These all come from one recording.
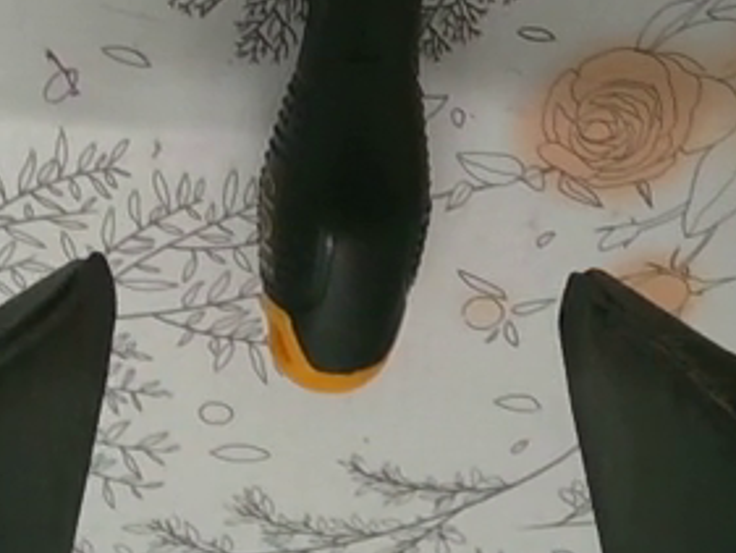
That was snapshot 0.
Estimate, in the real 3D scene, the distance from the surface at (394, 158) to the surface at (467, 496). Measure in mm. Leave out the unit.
96
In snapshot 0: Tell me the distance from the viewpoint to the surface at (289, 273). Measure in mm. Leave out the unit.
158
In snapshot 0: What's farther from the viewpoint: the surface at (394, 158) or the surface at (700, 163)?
surface at (700, 163)
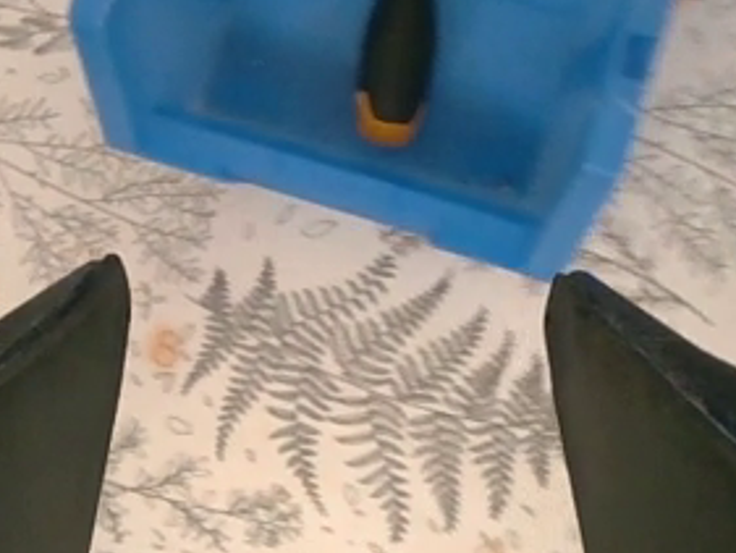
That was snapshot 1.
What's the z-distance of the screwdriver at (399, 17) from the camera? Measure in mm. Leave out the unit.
347
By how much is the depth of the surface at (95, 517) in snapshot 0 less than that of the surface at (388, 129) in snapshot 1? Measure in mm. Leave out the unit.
133
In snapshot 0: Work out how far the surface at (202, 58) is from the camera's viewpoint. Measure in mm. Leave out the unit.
164
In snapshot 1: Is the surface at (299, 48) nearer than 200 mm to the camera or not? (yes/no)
No
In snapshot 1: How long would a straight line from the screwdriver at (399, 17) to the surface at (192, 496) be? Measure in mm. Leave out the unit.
196
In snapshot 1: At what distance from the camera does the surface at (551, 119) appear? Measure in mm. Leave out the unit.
367
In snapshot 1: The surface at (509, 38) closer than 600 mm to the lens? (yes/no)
Yes
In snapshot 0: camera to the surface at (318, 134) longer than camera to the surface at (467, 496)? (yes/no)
No
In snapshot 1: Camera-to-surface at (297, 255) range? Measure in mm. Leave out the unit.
386
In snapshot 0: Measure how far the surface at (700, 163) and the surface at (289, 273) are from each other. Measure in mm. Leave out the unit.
76
